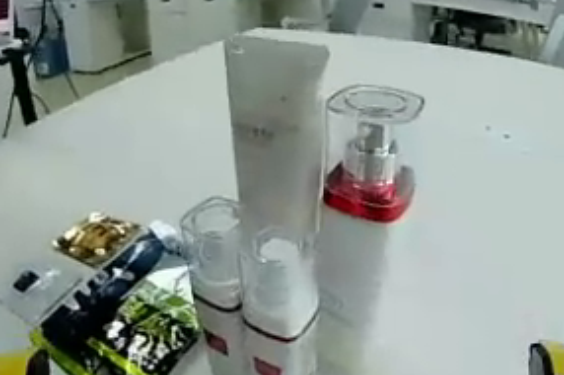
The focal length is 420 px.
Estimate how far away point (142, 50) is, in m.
3.893
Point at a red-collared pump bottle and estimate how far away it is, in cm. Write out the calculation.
Position in the image: (369, 176)
Endpoints: (321, 225), (399, 232)
Span in pixels = sqrt((399 - 321)^2 + (232 - 225)^2) = 78 px
Actual span: about 3.6 cm
Depth = focal length * actual span / span in pixels = 420 * 3.6 / 78 = 19.4 cm
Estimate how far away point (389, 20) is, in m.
2.231
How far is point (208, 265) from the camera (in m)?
0.176
